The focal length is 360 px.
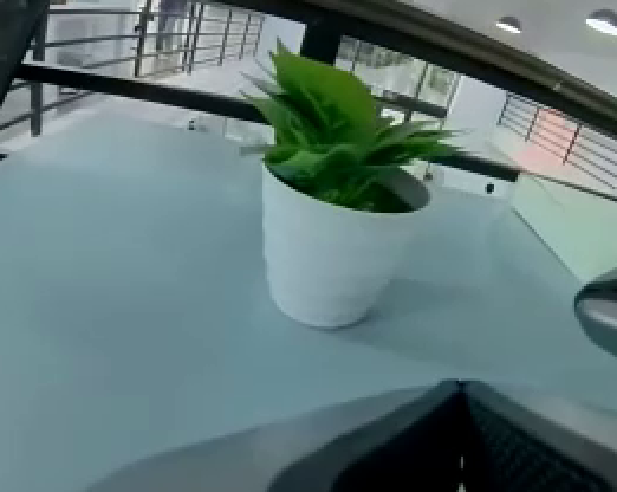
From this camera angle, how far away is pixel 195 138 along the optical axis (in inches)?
20.23

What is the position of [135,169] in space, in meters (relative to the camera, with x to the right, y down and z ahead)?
(-0.190, -0.078, 0.397)

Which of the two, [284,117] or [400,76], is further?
[400,76]

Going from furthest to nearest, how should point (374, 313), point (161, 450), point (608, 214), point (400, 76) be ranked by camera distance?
point (400, 76)
point (608, 214)
point (374, 313)
point (161, 450)

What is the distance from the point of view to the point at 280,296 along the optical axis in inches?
9.80

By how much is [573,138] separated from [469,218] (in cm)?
608.5

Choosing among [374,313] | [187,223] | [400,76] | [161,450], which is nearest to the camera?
[161,450]

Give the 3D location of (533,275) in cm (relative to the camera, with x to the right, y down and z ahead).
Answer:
(24.4, 3.9, 34.2)

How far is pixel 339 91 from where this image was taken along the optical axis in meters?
0.196

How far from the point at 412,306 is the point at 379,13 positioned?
17.85 inches

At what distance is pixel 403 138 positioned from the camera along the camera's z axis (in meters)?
0.203

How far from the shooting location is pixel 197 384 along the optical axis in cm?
19.8

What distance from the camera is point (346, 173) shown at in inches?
8.47

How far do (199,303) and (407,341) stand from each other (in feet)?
0.466

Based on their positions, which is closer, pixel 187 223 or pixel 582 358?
pixel 582 358

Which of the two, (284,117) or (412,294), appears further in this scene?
(412,294)

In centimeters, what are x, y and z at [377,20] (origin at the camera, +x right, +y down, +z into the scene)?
(8.4, -34.7, 48.4)

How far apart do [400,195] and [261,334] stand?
12.8 centimetres

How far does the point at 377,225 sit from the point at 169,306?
145 millimetres

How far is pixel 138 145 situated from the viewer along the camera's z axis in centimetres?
45.8

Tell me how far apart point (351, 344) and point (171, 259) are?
0.487ft

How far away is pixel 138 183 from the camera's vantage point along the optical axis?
1.219 feet

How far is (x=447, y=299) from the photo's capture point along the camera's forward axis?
0.290 metres
